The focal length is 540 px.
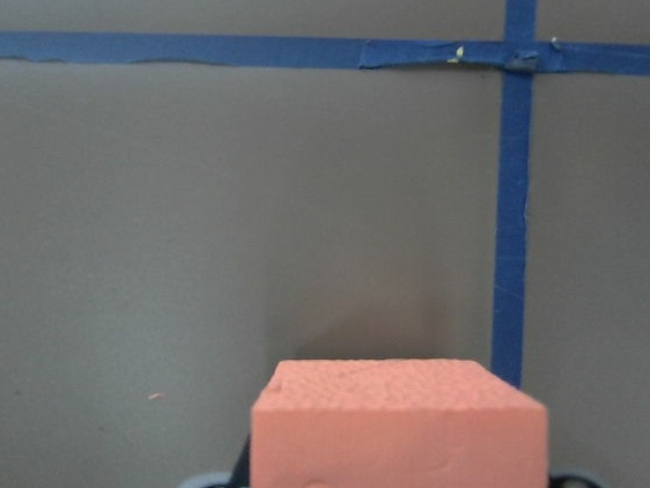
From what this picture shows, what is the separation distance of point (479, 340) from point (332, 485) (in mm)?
76

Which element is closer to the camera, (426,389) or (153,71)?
(426,389)

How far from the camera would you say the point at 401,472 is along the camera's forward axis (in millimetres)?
115

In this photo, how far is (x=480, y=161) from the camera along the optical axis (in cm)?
16.9

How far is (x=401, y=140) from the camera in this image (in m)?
0.170

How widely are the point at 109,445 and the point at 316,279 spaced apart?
0.085 metres

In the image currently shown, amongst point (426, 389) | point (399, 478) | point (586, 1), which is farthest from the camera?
point (586, 1)

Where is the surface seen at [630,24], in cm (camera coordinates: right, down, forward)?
(9.7, -6.9, 16.7)

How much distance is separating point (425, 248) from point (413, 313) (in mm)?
21

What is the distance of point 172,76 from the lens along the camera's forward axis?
0.562ft

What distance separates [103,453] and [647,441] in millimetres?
174

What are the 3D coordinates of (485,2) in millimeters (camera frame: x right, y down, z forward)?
(51, -76, 168)

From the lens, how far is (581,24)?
16.8cm

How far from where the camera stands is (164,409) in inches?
6.81

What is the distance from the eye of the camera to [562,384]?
6.66 inches

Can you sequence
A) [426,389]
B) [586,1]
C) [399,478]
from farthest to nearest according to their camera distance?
1. [586,1]
2. [426,389]
3. [399,478]

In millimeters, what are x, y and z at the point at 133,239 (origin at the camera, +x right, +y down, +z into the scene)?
(-61, -1, 172)

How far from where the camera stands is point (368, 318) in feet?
0.560

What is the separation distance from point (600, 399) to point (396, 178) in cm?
9.6

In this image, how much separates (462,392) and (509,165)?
2.97 inches

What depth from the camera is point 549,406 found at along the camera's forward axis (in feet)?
0.556

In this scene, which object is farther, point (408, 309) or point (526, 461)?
point (408, 309)
